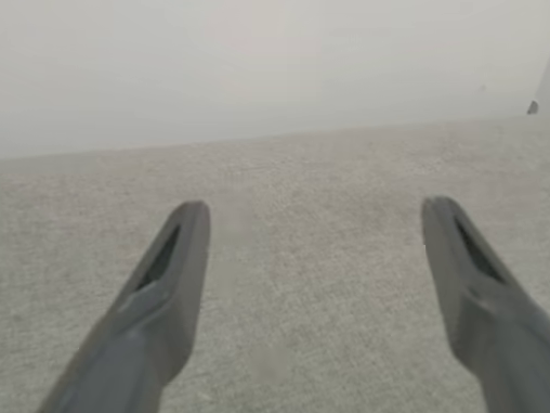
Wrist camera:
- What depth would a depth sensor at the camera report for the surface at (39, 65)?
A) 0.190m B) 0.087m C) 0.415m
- C
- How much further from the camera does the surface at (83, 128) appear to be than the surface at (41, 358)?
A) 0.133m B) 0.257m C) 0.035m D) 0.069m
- B
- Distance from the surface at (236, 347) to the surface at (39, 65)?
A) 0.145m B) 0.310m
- B
